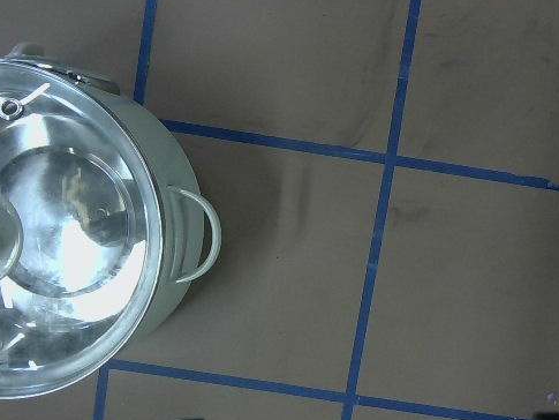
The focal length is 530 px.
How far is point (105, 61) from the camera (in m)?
0.496
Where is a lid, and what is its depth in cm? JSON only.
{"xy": [59, 241], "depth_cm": 44.3}
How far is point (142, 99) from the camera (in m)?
0.500
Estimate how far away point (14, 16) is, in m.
0.492
